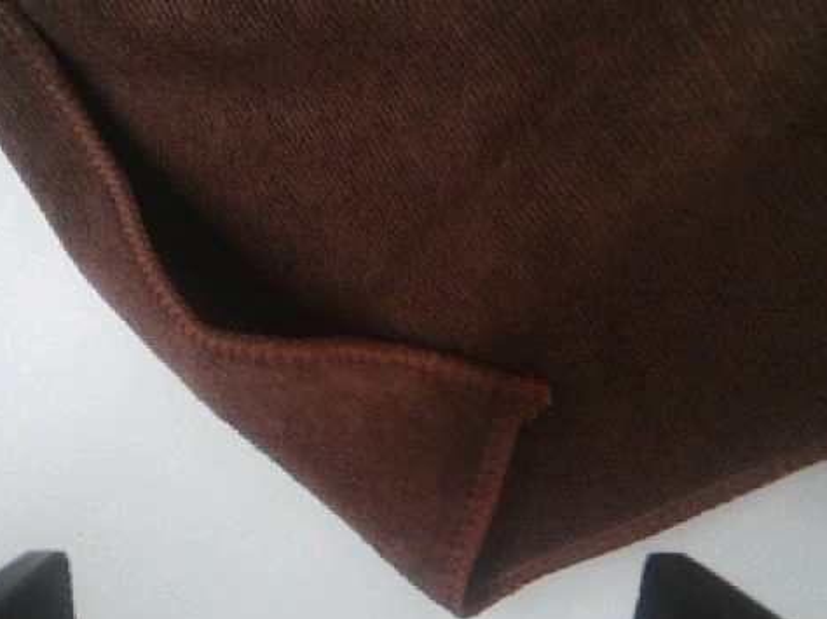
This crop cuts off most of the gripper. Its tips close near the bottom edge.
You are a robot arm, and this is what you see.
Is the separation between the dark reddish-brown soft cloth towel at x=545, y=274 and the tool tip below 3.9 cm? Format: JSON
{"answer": false}
